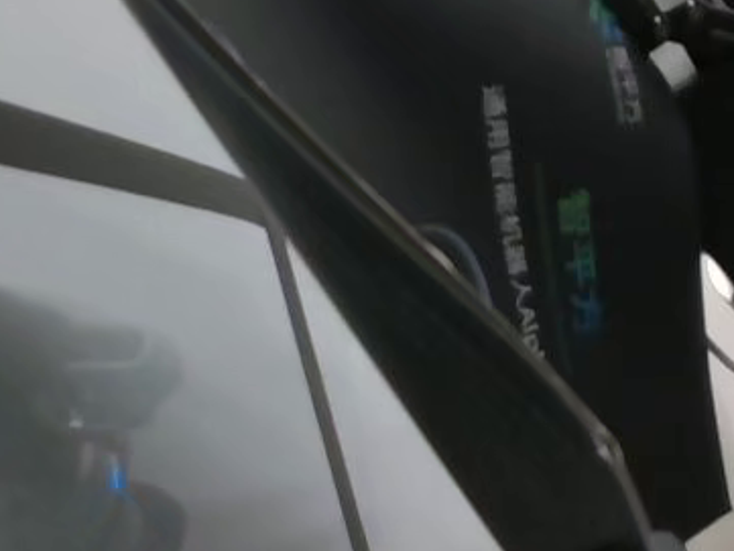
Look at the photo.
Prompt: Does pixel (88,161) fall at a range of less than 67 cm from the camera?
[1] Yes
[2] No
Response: 1

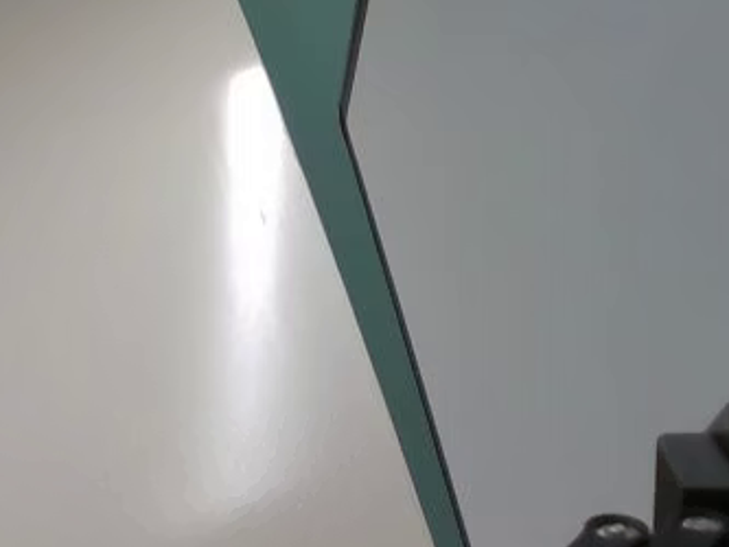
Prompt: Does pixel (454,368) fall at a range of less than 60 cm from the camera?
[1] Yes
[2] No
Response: 2

